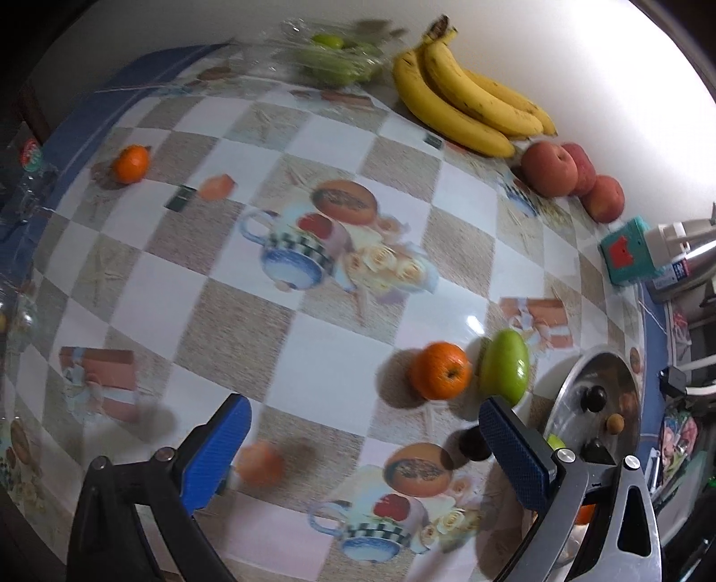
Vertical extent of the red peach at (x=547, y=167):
53 mm
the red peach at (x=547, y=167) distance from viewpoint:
223 mm
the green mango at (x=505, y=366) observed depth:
160 mm
